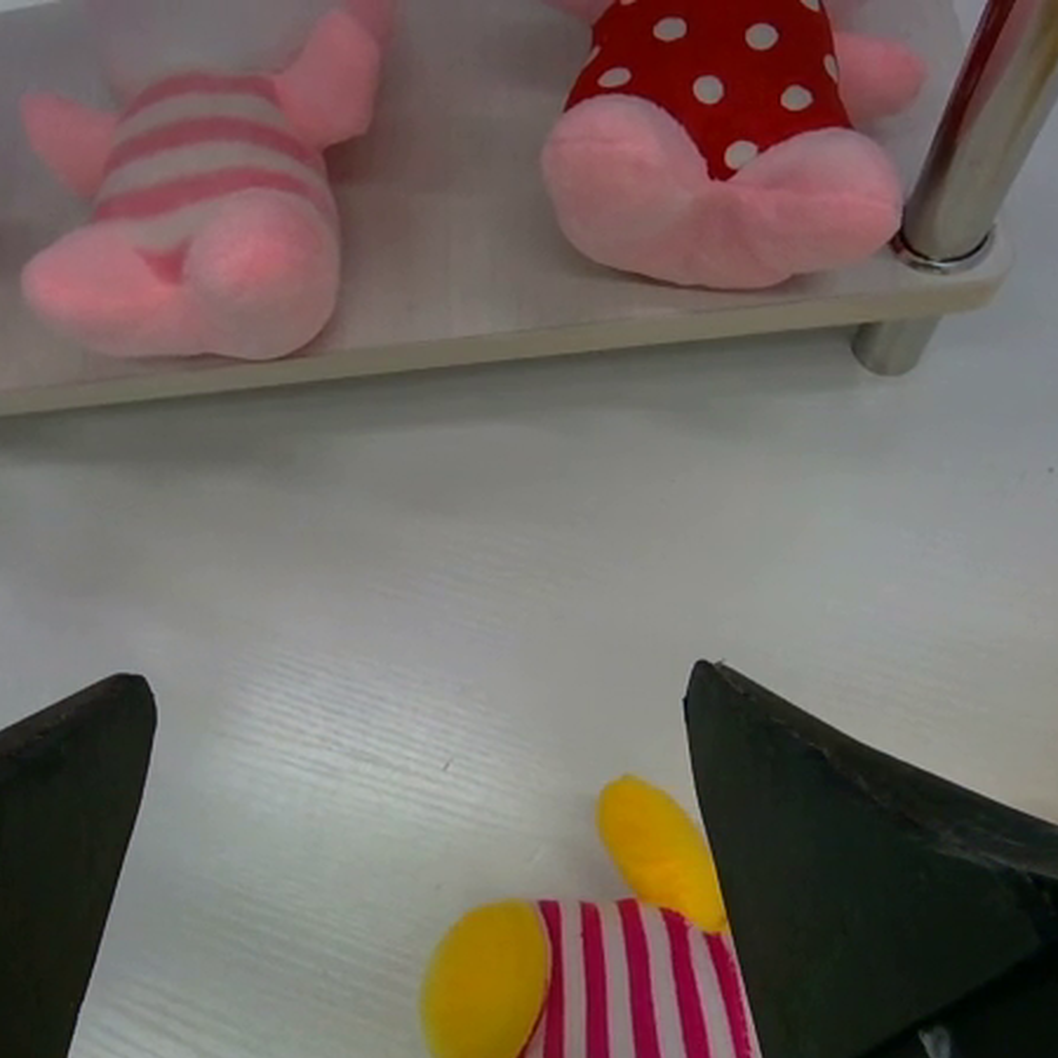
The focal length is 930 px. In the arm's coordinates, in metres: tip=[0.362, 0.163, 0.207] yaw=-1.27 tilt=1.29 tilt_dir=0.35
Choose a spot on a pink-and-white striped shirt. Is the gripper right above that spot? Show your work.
Pink-and-white striped shirt: pixel (645, 1045)
Where the gripper would land: (539, 842)
Error right in the picture ≈ 0.031 m
Error up in the picture ≈ -0.058 m
Picture right, in the arm's axes = (cos(yaw), sin(yaw)) = (cos(-1.27), sin(-1.27)) = (0.296, -0.955)
Picture up, in the arm's axes = (-sin(yaw), cos(yaw)) = (0.955, 0.296)
Move = error right × picture right + error up × picture up = 0.031 × (0.296, -0.955) + (-0.058) × (0.955, 0.296) = (-0.046, -0.047) m
New position = tip + move = (0.362, 0.163) + (-0.046, -0.047) = (0.316, 0.116) m
Distance to move = √((-0.046)² + (-0.047)²) = 0.066 m
Lined up (within 0.02 m)? 0.066 ≥ 0.02, so no
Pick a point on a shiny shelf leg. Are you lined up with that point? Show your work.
Shiny shelf leg: pixel (1026, 45)
Where the gripper would land: (539, 842)
Error right in the picture ≈ 0.140 m
Error up in the picture ≈ 0.157 m
Picture right, in the arm's axes = (cos(yaw), sin(yaw)) = (cos(-1.27), sin(-1.27)) = (0.296, -0.955)
Picture up, in the arm's axes = (-sin(yaw), cos(yaw)) = (0.955, 0.296)
Move = error right × picture right + error up × picture up = 0.140 × (0.296, -0.955) + 0.157 × (0.955, 0.296) = (0.191, -0.087) m
New position = tip + move = (0.362, 0.163) + (0.191, -0.087) = (0.553, 0.076) m
Distance to move = √(0.191² + (-0.087)²) = 0.210 m
Lined up (within 0.02 m)? 0.210 ≥ 0.02, so no
